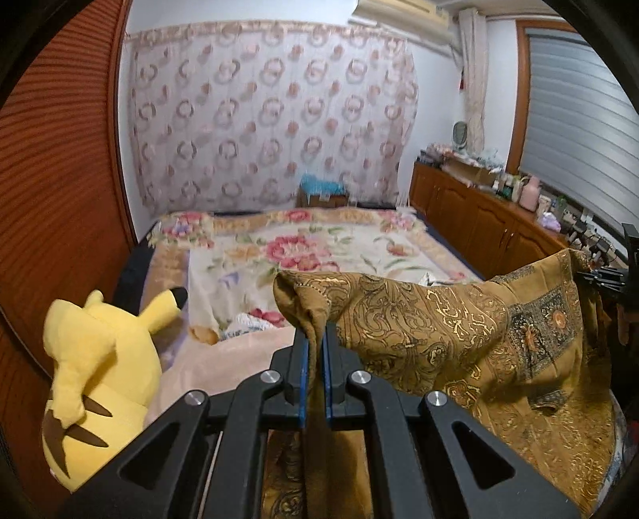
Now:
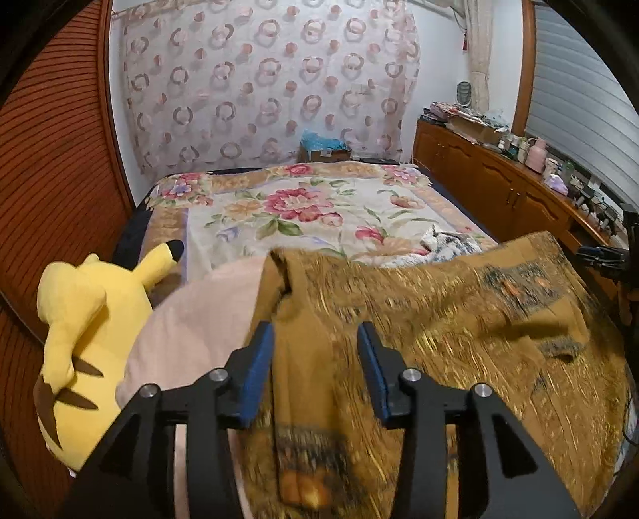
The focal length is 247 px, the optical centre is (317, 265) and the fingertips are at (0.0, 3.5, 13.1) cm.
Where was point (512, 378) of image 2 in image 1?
[501, 431]
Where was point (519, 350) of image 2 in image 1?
[513, 405]
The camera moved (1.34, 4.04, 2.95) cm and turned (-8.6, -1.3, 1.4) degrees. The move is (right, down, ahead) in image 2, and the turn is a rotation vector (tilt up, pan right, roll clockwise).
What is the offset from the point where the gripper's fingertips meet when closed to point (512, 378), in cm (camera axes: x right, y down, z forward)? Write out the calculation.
Same point in image 1: (501, 431)
Lens distortion: too large to triangulate
Depth by eye ≈ 16.2 cm
Right of the camera ≈ 18.8 cm
Down from the camera ≈ 11.0 cm
From the fingertips = (right, down, depth) − fingertips = (18.8, 11.0, 16.2) − (0.0, 3.5, 13.1) = (18.8, 7.5, 3.1) cm
If I closed now, would that point be between the fingertips? no
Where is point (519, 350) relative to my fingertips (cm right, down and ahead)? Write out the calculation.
Same point in image 1: (513, 405)
Lens distortion: too large to triangulate
Depth by eye ≈ 18.1 cm
Right of the camera ≈ 21.3 cm
Down from the camera ≈ 9.0 cm
From the fingertips = (right, down, depth) − fingertips = (21.3, 9.0, 18.1) − (0.0, 3.5, 13.1) = (21.3, 5.5, 5.0) cm
If I closed now, would that point be between the fingertips? no
